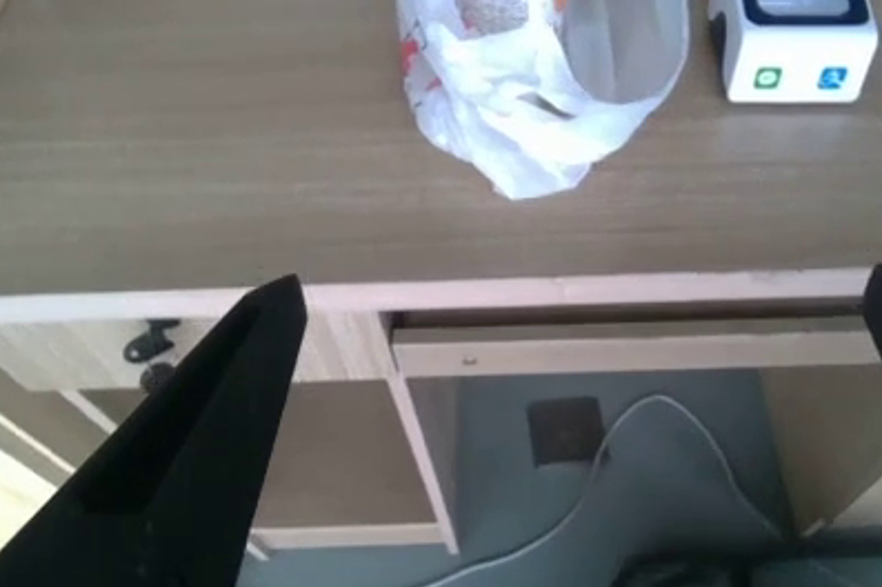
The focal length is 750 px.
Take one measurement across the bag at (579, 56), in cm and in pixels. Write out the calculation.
Physical size: about 19.1 cm
Endpoints: (403, 56), (685, 56)
Size in the image = 685 - 403 = 282 px
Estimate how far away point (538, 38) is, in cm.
38.4
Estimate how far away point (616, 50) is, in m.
0.515
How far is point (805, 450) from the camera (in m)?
1.006
